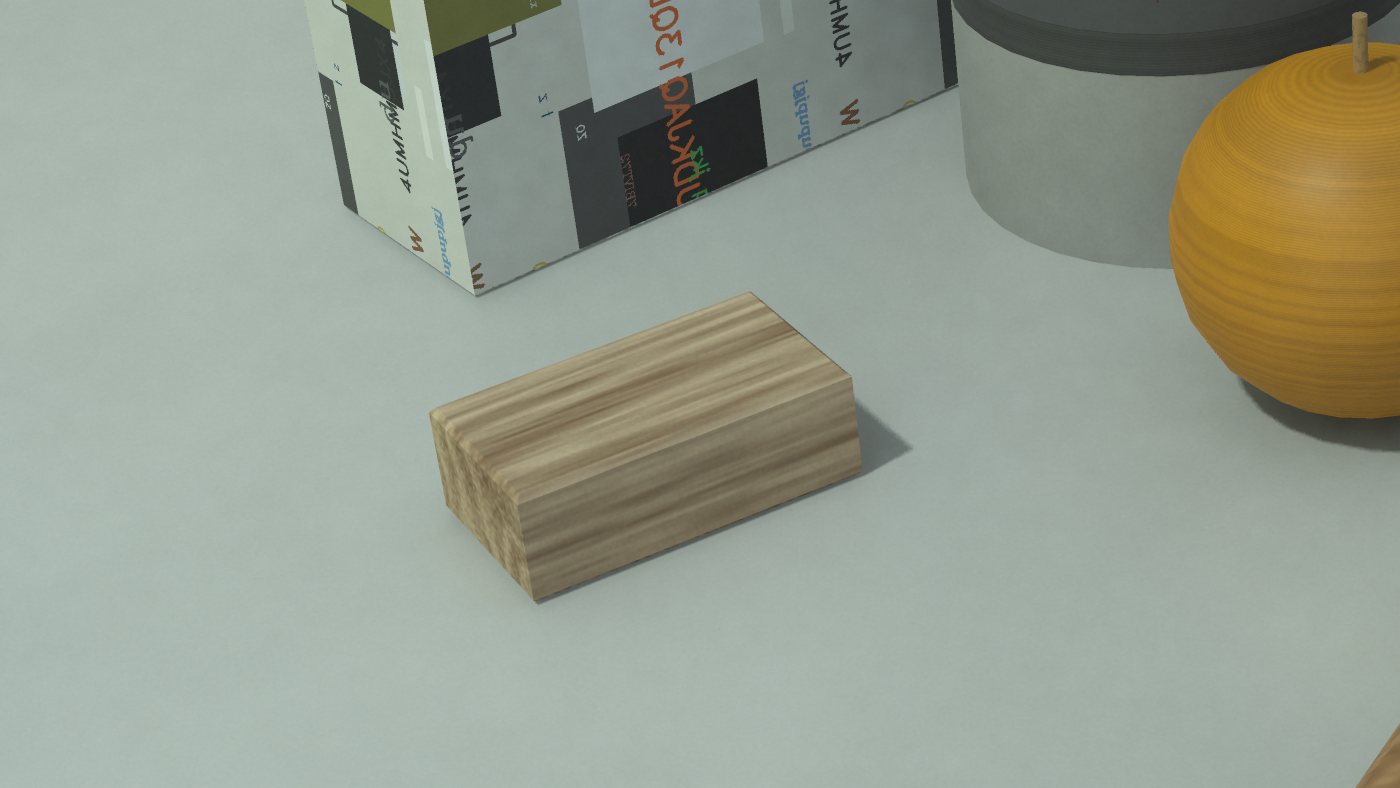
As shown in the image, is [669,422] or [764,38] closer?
[669,422]

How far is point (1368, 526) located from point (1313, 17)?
0.339 feet

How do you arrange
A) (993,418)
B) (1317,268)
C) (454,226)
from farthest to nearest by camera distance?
(454,226), (993,418), (1317,268)

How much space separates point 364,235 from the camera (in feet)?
2.331

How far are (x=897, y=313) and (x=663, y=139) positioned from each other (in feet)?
0.213

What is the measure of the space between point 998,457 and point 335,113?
165mm

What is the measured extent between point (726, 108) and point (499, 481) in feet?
0.449

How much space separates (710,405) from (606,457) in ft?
0.071

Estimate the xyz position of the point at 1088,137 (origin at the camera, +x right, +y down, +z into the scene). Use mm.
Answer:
(71, -47, 655)

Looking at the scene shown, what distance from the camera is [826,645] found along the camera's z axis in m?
0.576

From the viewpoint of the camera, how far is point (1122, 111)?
648mm

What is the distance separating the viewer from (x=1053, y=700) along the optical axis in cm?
55.7

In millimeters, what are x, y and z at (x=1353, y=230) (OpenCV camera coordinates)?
(105, -26, 576)

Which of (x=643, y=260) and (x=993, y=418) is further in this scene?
(x=643, y=260)

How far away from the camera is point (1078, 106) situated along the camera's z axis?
0.652m

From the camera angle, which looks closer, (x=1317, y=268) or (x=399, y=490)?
(x=1317, y=268)

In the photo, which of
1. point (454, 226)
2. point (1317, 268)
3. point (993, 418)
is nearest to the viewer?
point (1317, 268)

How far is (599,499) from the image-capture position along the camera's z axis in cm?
59.2

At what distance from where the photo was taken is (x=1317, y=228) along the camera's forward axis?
1.896ft

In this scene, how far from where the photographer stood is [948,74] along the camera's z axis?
73.2cm

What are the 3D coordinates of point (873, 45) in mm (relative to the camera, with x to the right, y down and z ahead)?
(35, -70, 717)

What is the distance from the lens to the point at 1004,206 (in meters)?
0.680

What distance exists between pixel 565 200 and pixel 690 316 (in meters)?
0.069
